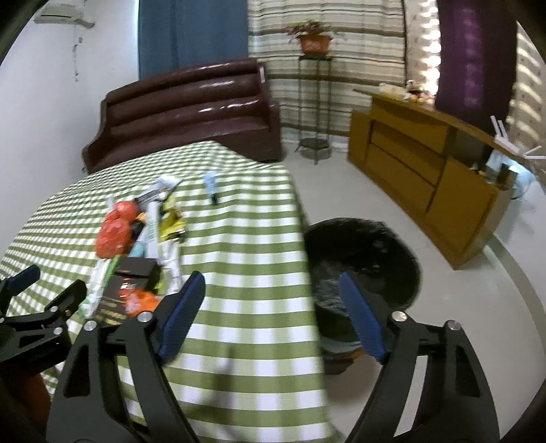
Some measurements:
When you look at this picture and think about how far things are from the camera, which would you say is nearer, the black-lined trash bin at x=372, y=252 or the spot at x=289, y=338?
The spot at x=289, y=338

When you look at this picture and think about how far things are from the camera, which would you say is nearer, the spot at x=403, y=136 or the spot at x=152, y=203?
The spot at x=152, y=203

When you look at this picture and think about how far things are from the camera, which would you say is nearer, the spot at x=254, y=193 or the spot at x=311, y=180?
The spot at x=254, y=193

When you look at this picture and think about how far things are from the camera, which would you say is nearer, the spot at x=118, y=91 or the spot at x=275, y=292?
The spot at x=275, y=292

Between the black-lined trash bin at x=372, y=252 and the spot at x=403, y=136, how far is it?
1026 millimetres

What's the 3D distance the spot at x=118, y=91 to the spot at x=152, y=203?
2346 millimetres

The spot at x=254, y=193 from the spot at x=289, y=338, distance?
214 millimetres

